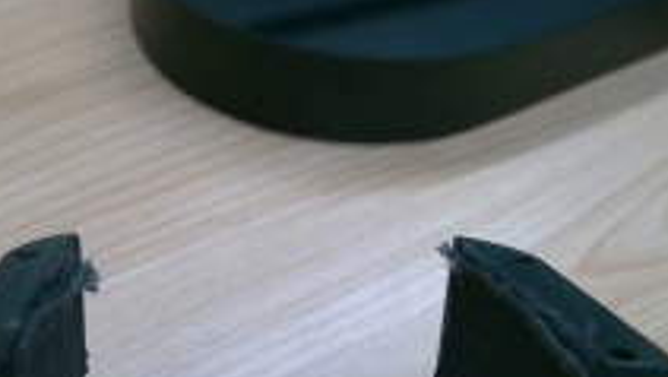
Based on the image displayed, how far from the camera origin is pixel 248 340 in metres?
0.158

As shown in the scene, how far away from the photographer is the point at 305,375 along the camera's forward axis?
15.4 centimetres

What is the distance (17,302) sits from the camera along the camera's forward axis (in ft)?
0.242

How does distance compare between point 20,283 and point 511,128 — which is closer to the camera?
point 20,283

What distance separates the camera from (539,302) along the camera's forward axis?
0.282ft

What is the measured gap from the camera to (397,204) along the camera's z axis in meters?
0.197

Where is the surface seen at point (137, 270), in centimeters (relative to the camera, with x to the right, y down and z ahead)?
(-4.9, 2.0, 16.6)

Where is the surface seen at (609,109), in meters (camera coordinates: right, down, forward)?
(0.085, -0.024, 0.242)

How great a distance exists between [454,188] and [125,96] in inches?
4.05

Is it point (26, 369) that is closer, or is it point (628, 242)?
point (26, 369)

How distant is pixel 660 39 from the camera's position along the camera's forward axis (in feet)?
0.855

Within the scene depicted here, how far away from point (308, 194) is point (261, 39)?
0.145 feet

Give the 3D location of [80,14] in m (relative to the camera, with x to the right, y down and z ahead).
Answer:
(-0.091, -0.063, 0.240)

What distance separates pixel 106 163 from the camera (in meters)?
0.190

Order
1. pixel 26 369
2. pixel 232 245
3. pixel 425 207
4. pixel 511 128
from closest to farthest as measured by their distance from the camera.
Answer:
pixel 26 369, pixel 232 245, pixel 425 207, pixel 511 128

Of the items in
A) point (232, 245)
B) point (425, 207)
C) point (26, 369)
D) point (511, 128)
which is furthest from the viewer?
point (511, 128)

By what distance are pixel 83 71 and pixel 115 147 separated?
0.039 meters

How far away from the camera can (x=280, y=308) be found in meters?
0.166

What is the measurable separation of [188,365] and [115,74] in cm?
11.0

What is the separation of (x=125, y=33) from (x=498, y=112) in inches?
4.95

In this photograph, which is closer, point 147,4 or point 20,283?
point 20,283

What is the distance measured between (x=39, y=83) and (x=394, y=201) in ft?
0.382

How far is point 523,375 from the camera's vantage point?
84 millimetres
